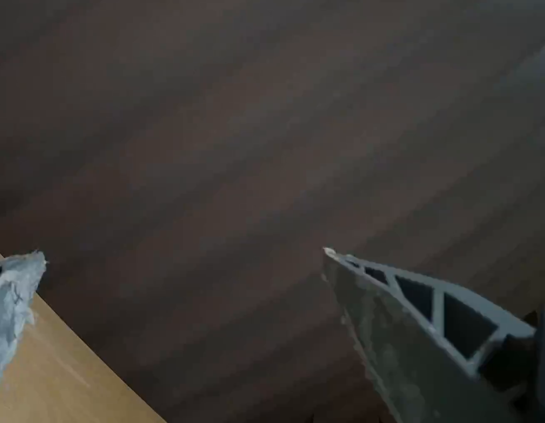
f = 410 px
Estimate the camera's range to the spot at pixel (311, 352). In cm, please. 128cm
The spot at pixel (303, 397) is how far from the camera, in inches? 54in
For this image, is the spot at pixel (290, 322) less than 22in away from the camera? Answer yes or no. No
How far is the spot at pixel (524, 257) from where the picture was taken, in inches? 55in
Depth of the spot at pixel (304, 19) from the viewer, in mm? 829mm
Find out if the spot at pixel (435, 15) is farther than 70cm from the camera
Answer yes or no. Yes
